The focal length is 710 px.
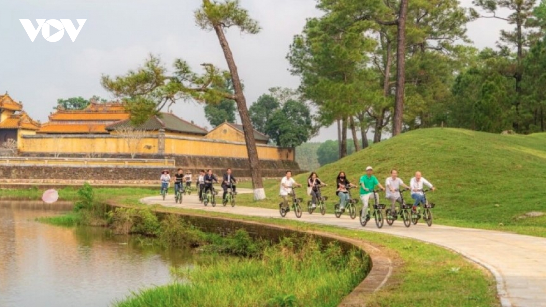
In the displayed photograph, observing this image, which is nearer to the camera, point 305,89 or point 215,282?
point 215,282

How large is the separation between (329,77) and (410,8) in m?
7.67

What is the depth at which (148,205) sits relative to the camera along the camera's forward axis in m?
27.3

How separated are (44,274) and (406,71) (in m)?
41.6

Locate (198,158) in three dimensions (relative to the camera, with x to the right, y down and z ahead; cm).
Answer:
(-642, 40, 6103)

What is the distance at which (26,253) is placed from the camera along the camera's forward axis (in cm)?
1844

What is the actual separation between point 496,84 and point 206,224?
95.7 feet

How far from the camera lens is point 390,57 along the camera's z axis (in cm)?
5134

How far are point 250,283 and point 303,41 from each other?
144ft

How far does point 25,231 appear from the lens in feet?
77.7

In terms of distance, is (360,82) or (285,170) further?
(285,170)

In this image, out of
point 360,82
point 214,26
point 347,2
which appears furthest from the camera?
point 360,82

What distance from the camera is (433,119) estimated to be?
54375mm

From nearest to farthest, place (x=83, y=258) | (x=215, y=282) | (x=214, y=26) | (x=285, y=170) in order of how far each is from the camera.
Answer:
(x=215, y=282), (x=83, y=258), (x=214, y=26), (x=285, y=170)

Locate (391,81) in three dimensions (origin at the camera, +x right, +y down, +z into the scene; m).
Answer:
(8.93, -5.41, 53.34)

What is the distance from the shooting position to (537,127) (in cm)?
4634

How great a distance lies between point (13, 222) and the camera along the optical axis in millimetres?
26719

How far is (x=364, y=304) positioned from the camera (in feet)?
23.8

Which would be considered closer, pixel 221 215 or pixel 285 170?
pixel 221 215

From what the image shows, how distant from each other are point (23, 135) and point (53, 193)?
72.4 ft

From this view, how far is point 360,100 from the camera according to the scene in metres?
43.7

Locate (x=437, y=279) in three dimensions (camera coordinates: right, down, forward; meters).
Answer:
(2.10, 1.61, 9.04)

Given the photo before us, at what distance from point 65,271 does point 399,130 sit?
25.7 metres
